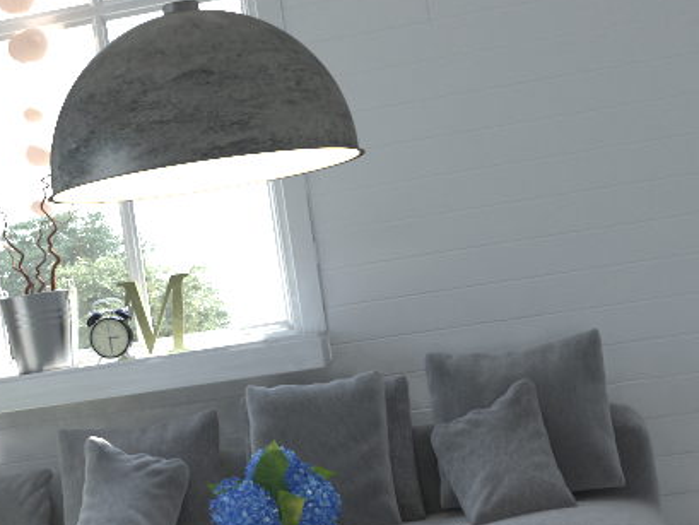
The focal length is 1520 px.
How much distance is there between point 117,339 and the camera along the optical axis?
19.1 feet

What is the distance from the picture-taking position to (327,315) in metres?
6.00

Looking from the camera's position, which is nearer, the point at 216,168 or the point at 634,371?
the point at 216,168

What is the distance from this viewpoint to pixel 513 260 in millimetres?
5948

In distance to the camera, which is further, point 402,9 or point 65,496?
point 402,9

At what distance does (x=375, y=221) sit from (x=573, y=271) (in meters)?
0.78

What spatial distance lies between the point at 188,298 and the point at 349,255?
0.68m

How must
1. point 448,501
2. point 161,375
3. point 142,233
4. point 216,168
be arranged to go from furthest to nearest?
point 142,233
point 161,375
point 448,501
point 216,168

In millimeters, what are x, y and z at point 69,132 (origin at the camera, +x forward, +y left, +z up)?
(2674, 498, 232)

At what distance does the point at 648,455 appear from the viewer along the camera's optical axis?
18.0ft

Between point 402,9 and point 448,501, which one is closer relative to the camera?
point 448,501

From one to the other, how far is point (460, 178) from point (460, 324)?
1.84 ft

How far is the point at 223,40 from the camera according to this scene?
2.65m

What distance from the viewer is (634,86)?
593 centimetres

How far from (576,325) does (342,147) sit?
3369 millimetres

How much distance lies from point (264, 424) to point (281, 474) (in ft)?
8.67

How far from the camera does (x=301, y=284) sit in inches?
236

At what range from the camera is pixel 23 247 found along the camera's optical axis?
6.17 m

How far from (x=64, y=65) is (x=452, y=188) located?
5.42ft

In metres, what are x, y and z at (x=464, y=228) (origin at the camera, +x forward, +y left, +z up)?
(5.96, -0.44, 0.13)

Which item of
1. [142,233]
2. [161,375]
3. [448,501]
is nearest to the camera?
[448,501]

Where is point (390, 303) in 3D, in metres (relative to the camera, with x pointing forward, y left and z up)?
(5.98, -0.16, -0.16)

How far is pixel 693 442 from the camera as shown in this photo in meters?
5.89
